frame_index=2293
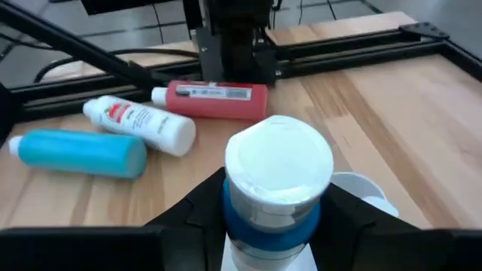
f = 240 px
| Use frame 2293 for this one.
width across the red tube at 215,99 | 0.047 metres |
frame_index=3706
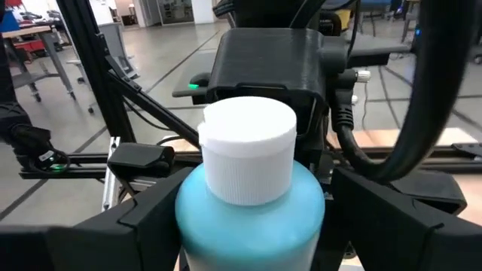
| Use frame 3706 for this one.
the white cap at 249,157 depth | 0.060 metres |
